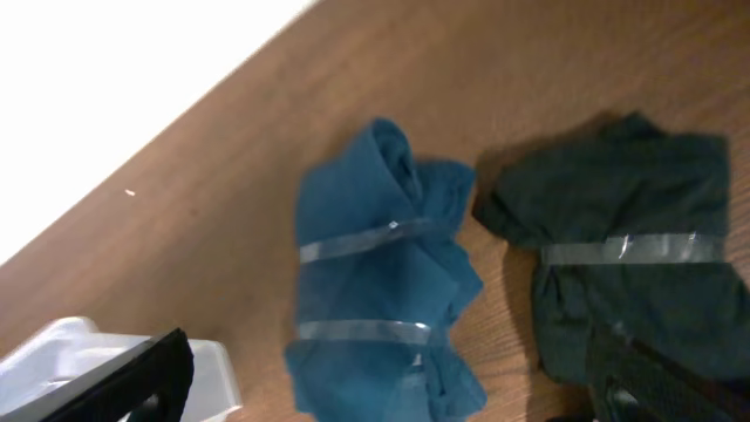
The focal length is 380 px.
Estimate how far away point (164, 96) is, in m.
0.446
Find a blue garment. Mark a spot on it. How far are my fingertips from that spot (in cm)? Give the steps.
Where the fingertips would meet: pixel (370, 349), depth ≈ 9.5 cm
Blue garment: pixel (410, 281), depth ≈ 24.5 cm
Forward = object depth - fingertip depth = 24.5 - 9.5 = 15.0 cm
Right of the fingertips ≈ 2.5 cm
Down from the fingertips ≈ 1.2 cm
Distance = √(forward² + right² + down²) = √(15.0² + 2.5² + 1.2²) = 15.3 cm
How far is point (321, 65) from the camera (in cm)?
41.0
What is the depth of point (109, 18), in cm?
35.4
